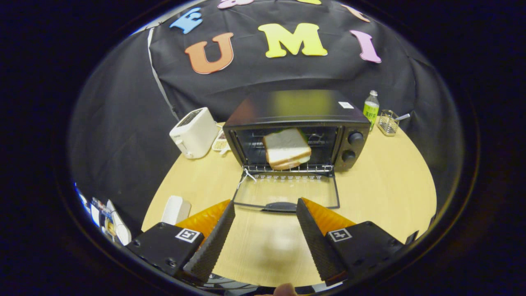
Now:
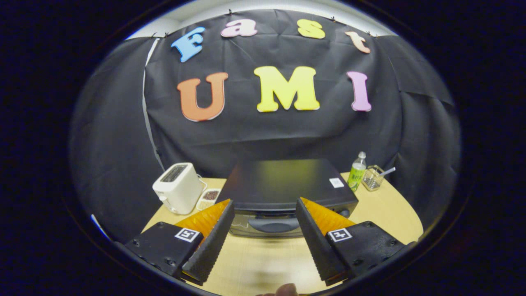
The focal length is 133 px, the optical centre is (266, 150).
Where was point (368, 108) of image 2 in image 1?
[378, 60]
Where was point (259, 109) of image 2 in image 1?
[267, 55]
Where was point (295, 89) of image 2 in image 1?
[300, 39]
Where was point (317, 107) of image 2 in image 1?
[325, 53]
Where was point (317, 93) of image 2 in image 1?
[323, 43]
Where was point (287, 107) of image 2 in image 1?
[294, 52]
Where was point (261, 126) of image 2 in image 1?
[272, 69]
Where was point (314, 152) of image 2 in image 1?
hidden
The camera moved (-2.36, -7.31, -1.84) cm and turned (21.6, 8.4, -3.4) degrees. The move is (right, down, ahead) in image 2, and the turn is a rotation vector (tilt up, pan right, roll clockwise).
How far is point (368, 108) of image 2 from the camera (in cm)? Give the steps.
In image 1: (378, 60)
Lens distortion: too large to triangulate
Estimated depth ≈ 65.7 cm
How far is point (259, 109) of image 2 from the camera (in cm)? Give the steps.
In image 1: (267, 55)
Lens distortion: too large to triangulate
Estimated depth ≈ 70.4 cm
